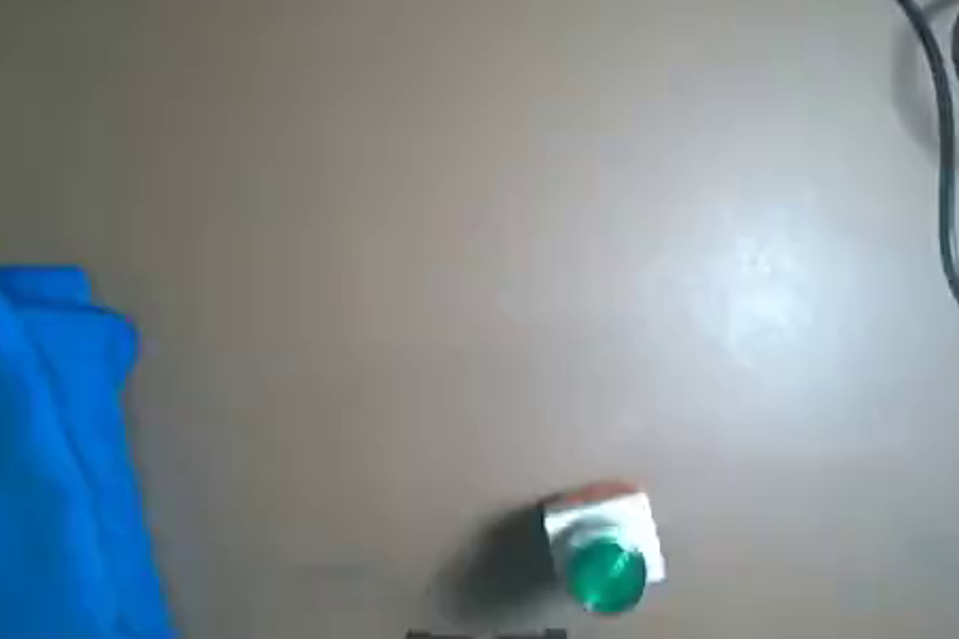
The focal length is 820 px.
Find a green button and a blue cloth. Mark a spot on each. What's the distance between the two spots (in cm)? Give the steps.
Green button: pixel (605, 572), depth ≈ 25.1 cm
Blue cloth: pixel (7, 586), depth ≈ 31.0 cm
Difference in the image plane ≈ 22.4 cm
Depth difference = 31.0 − 25.1 = 5.9 cm
Straight-line distance = √(difference in the image plane² + depth difference²) = √(22.4² + 5.9²) = 23.2 cm
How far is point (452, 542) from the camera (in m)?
0.333
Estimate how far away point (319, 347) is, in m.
0.324
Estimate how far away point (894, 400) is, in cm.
32.0
